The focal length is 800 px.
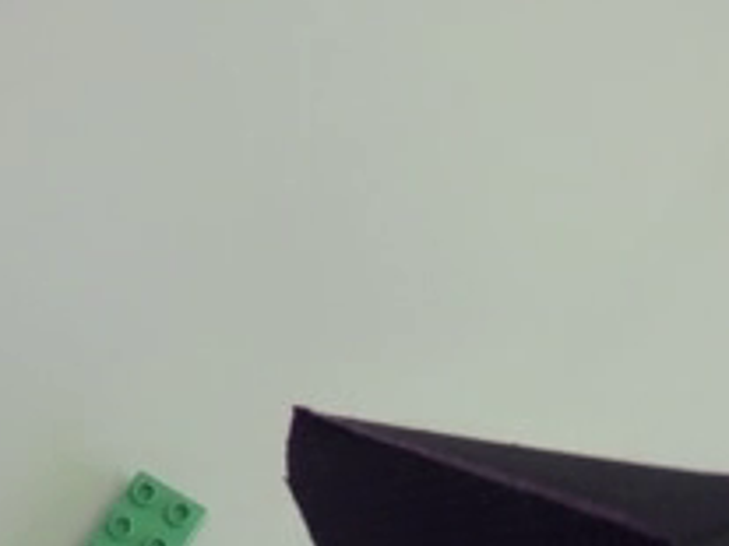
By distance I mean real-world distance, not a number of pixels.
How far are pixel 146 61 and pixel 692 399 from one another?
13.30 inches

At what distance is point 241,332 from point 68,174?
0.121m

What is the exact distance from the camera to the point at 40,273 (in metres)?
0.349

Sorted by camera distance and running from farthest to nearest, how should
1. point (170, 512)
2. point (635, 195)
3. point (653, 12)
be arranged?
point (653, 12), point (635, 195), point (170, 512)

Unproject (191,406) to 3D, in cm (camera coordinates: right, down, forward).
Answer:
(-7.1, 5.7, 33.2)

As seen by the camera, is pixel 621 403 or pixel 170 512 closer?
pixel 170 512

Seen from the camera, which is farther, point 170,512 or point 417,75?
point 417,75

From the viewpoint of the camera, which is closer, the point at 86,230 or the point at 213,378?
the point at 213,378

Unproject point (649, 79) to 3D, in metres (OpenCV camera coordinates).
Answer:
(0.185, -0.111, 0.469)

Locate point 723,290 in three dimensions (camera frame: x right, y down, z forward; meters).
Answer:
(0.199, 0.012, 0.405)

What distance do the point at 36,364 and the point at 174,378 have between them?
0.061 m

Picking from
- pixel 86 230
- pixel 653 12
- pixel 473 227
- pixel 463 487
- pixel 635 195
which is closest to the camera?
pixel 463 487

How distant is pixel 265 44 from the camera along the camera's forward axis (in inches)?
17.12

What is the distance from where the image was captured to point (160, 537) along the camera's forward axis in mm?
282

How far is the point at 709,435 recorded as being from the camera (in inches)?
14.37

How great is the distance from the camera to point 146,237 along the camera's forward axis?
14.41 inches

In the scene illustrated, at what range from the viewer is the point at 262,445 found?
1.081ft

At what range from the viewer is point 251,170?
393 millimetres

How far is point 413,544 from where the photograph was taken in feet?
0.295

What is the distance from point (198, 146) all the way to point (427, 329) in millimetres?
146

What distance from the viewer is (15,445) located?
309mm

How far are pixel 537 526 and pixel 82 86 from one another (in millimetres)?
392

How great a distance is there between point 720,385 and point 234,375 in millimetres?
244
